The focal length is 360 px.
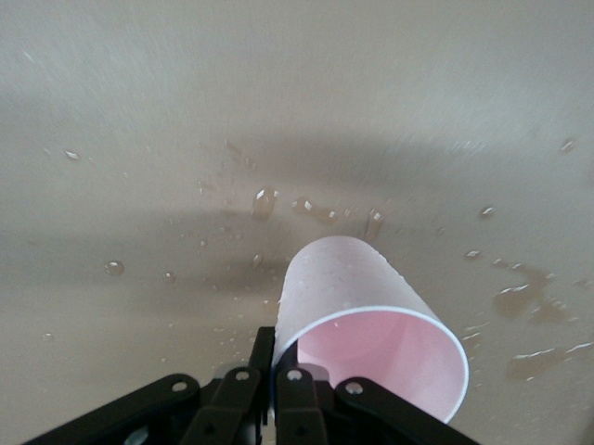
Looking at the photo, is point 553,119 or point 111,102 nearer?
point 111,102

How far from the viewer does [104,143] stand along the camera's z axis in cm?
22.8

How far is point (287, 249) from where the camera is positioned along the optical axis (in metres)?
0.268

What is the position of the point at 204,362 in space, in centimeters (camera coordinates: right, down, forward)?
(-7.6, 10.9, 28.7)

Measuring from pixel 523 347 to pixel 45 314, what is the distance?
1.315ft

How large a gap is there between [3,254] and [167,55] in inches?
6.77

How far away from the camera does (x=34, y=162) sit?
225 millimetres

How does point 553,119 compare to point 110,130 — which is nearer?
point 110,130

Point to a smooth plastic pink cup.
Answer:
[371, 314]

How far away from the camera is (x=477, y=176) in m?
0.273

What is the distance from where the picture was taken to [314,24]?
225mm

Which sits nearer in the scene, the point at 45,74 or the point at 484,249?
the point at 45,74

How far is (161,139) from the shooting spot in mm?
232

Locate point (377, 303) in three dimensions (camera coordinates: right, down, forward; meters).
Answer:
(0.027, 0.027, 0.125)

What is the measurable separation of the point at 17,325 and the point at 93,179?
124 mm

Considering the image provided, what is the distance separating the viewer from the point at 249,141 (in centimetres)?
24.1

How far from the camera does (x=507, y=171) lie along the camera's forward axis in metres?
0.275

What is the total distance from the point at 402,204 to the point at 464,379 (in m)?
0.158
